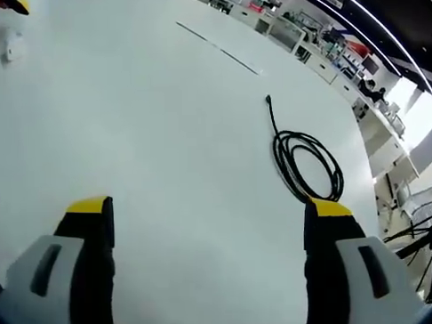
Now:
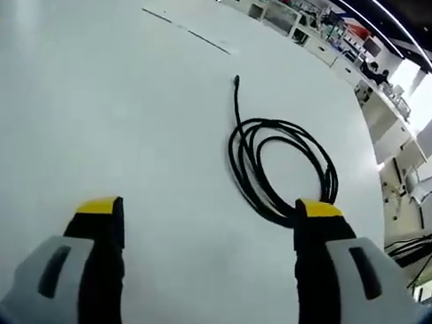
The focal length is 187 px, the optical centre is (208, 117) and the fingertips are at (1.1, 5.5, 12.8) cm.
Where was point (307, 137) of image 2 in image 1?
[319, 146]
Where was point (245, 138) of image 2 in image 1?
[283, 145]
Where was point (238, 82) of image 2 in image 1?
[270, 100]
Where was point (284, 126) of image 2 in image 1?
[304, 137]
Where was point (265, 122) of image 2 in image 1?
[292, 133]
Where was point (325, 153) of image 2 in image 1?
[333, 159]
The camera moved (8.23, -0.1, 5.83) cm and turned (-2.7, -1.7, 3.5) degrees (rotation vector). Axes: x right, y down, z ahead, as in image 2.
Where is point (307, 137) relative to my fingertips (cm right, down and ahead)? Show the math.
In image 1: (319, 146)
Lens distortion: too large to triangulate
Estimated depth ≈ 25.5 cm
Right of the camera ≈ 15.0 cm
Down from the camera ≈ 3.1 cm
Offset = (right, down, depth) − fingertips = (15.0, 3.1, 25.5) − (1.1, 5.5, 12.8) = (13.9, -2.4, 12.7) cm
If I closed now, would that point be between the fingertips? no
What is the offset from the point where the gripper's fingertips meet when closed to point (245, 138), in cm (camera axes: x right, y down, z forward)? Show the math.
In image 1: (283, 145)
Lens distortion: too large to triangulate
Estimated depth ≈ 20.9 cm
Right of the camera = (x − centre x) × depth ÷ focal length = (245 − 208) × 20.9 ÷ 187 = 4.1 cm
Down from the camera = (y − centre y) × depth ÷ focal length = (138 − 117) × 20.9 ÷ 187 = 2.3 cm
Offset = (right, down, depth) − fingertips = (4.1, 2.3, 20.9) − (1.1, 5.5, 12.8) = (3.0, -3.2, 8.1) cm
If I closed now, would that point be between the fingertips? no
